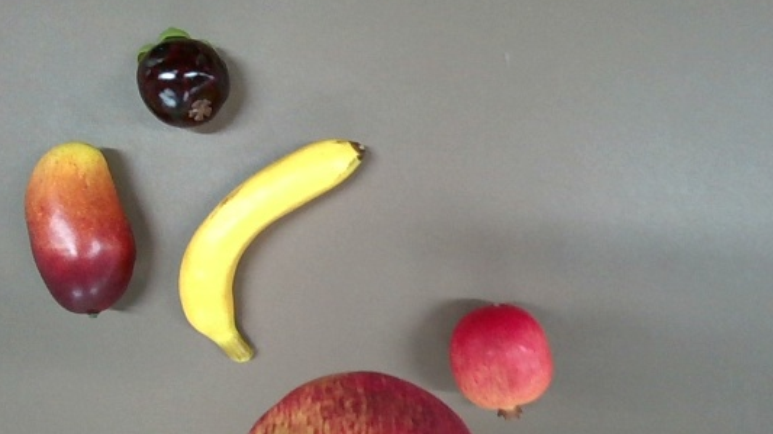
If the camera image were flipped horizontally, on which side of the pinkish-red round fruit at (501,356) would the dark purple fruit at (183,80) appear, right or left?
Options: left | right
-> right
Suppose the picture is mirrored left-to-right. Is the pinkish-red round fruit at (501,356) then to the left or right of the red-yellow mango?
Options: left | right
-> left
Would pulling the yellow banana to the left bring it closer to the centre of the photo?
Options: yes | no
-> no
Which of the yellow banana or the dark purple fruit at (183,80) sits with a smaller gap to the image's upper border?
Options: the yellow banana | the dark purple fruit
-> the dark purple fruit
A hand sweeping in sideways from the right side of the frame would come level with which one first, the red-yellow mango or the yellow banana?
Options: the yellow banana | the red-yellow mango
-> the yellow banana
